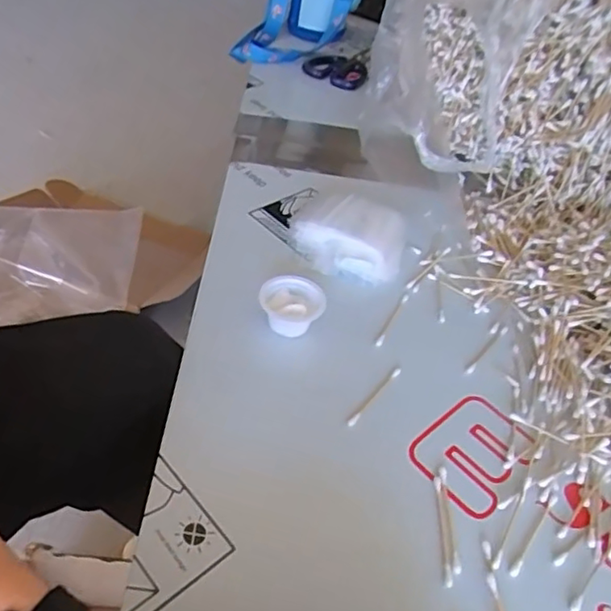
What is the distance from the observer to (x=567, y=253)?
1.792 feet

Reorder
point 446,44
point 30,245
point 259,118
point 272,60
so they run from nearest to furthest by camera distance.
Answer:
point 446,44 → point 259,118 → point 272,60 → point 30,245

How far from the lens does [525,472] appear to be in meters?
0.42

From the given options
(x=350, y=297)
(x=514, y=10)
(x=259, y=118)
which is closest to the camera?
(x=350, y=297)

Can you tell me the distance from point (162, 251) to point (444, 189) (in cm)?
76.5

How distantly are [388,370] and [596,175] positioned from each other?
34.5 centimetres

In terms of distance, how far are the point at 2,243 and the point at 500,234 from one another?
2.776 feet

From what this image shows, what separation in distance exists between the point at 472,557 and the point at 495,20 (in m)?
0.51

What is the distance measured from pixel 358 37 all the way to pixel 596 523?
0.83 metres

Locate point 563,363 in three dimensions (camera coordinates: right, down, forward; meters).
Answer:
(0.211, 0.047, 0.486)

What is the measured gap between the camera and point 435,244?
1.943 feet

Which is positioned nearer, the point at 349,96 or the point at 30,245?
the point at 349,96

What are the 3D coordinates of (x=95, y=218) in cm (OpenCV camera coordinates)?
(-37.7, -15.6, 104.2)

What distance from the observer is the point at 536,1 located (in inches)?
23.49

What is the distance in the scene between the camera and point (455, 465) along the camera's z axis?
1.381ft

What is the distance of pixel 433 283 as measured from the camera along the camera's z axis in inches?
21.94

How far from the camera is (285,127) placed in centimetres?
76.1

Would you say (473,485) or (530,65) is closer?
(473,485)

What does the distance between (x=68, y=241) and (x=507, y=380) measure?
31.67 inches

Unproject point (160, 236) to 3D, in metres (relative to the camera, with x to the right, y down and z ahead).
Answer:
(-0.316, -0.151, 1.272)

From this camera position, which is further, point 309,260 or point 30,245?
point 30,245

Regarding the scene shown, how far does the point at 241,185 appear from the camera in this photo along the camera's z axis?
640 mm

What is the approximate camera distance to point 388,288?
53.9 centimetres
